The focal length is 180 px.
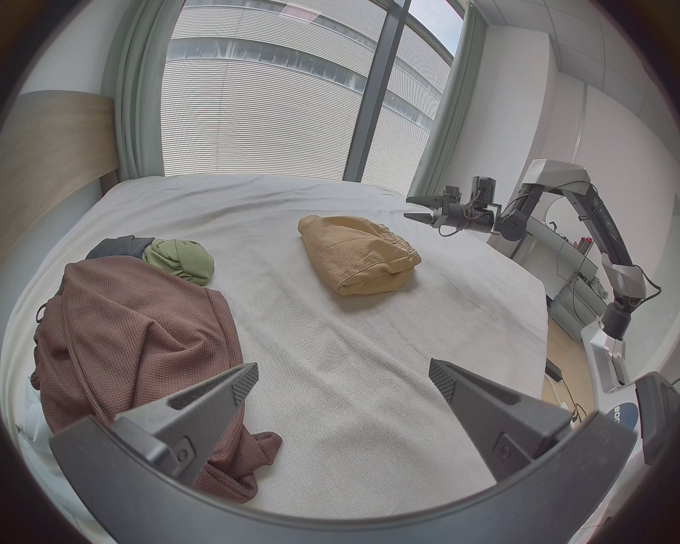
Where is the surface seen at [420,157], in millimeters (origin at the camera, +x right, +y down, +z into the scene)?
(803, -1154, 1572)

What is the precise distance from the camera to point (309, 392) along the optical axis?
0.176 metres

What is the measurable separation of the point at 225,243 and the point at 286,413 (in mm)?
334

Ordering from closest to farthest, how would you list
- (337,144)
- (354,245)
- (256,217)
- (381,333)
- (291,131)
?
(381,333) → (354,245) → (256,217) → (291,131) → (337,144)

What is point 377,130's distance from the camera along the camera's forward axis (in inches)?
48.35

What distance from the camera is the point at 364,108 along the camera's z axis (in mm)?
1122

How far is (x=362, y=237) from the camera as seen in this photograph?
14.02 inches

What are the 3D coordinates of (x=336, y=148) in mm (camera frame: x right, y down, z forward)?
(-25, -973, 1270)

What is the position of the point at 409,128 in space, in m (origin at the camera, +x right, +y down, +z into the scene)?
(0.620, -1.293, 1.329)

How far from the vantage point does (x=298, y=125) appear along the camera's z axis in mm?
1015

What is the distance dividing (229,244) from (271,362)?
0.265 m

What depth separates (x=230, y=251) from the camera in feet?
1.070

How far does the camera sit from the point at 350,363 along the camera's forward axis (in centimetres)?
21.7

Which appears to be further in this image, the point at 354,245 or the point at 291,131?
the point at 291,131

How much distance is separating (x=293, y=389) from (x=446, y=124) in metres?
2.228

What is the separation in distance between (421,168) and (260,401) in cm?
205.2

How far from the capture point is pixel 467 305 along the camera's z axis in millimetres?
373

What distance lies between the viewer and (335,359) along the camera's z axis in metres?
0.217

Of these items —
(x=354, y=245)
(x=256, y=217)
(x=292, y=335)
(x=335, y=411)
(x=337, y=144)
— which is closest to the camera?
(x=335, y=411)

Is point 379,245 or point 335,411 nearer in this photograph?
point 335,411

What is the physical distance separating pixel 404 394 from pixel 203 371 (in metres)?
0.225

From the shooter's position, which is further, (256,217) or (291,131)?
(291,131)

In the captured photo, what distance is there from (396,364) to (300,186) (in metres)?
0.886
